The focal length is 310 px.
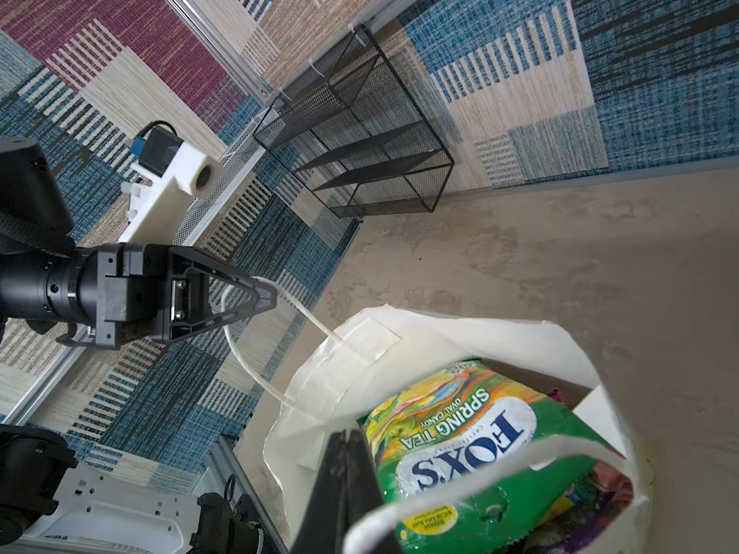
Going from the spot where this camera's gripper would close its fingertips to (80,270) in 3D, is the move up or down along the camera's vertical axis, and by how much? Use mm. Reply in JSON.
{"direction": "up", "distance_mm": 54}

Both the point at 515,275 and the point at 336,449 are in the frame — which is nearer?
the point at 336,449

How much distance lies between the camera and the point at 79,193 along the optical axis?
575 millimetres

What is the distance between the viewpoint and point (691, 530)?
0.29 meters

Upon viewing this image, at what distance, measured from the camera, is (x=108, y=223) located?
610 mm

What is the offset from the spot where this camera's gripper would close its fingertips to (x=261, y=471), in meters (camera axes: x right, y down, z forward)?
(-0.220, 0.335, 0.550)

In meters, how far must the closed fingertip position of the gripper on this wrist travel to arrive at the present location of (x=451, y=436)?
0.17

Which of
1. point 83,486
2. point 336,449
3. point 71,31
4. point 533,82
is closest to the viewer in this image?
point 336,449

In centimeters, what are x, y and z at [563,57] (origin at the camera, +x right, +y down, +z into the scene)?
(26.9, -28.8, 45.6)

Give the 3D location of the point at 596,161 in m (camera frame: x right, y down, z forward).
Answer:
(0.374, -0.181, 0.549)

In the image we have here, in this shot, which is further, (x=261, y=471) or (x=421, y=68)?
(x=261, y=471)

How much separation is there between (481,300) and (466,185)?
301 mm

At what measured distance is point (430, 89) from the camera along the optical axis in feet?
1.93

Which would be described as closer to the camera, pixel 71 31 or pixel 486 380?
pixel 486 380

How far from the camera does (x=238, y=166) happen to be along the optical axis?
69.0 centimetres

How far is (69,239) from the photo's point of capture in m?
0.21

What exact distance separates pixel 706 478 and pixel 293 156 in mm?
894

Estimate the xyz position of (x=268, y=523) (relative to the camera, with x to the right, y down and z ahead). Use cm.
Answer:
(-18.5, 41.8, 55.5)

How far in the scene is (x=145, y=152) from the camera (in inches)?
8.43

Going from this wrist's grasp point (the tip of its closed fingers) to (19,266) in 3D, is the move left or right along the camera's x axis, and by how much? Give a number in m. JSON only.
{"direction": "left", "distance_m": 0.245}

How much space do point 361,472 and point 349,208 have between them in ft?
2.58

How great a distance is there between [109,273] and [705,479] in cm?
50.6

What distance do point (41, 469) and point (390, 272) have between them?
24.58 inches

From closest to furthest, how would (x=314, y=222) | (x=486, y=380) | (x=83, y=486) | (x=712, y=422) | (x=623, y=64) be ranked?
(x=486, y=380) < (x=712, y=422) < (x=83, y=486) < (x=623, y=64) < (x=314, y=222)

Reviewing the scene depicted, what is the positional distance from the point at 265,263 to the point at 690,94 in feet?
2.73

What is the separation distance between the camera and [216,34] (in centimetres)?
68.8

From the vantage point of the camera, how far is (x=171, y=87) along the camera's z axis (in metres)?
0.67
